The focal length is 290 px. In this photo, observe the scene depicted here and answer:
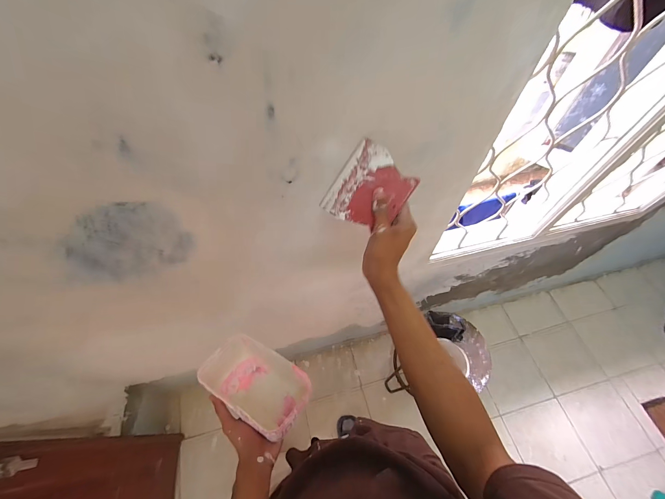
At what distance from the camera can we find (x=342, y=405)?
138.7cm

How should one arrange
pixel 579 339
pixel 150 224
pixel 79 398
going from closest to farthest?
pixel 150 224 < pixel 79 398 < pixel 579 339

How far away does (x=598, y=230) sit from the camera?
109.4cm

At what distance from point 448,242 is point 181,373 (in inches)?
43.36

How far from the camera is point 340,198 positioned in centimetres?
44.7

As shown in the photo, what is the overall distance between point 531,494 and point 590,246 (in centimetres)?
132.0

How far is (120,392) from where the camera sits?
3.607 feet

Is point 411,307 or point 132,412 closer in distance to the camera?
point 411,307

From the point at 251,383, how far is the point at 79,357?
66.3 cm

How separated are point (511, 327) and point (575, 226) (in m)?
0.73

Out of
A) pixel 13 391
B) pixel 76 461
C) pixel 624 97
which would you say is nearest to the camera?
pixel 624 97

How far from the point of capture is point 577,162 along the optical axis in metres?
0.81

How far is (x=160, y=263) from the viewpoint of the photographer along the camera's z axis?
1.954ft

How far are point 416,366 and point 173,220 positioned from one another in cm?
46.4

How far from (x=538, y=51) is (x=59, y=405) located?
1372mm

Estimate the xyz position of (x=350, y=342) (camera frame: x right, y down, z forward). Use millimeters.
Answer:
(95, 500, 1549)

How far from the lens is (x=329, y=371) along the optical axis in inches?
58.73

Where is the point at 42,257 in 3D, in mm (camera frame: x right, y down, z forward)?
(-482, 13, 482)

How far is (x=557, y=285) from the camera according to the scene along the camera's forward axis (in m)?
1.55

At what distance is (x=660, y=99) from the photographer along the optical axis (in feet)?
1.96

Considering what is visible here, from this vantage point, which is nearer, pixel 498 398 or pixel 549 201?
pixel 549 201

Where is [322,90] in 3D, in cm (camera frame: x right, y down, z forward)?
(-1.3, -22.0, 40.0)

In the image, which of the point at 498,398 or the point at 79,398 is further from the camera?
the point at 498,398
